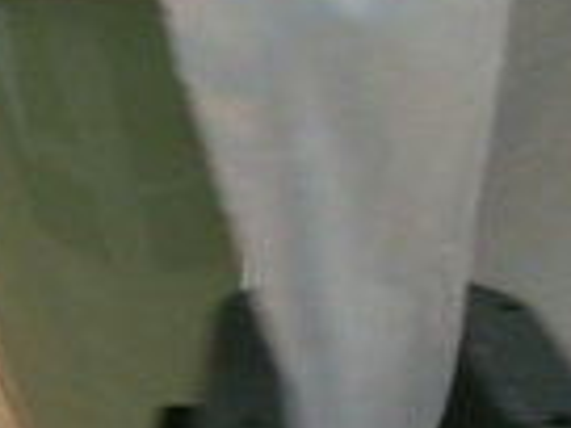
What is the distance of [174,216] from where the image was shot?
0.134 m

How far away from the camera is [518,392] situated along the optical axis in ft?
0.258

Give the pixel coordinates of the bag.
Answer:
[367, 224]

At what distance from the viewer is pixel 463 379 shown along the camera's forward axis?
0.281 ft

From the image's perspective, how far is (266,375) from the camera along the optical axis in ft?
0.284

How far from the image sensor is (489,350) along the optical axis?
0.086 metres

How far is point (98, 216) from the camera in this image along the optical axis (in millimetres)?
137
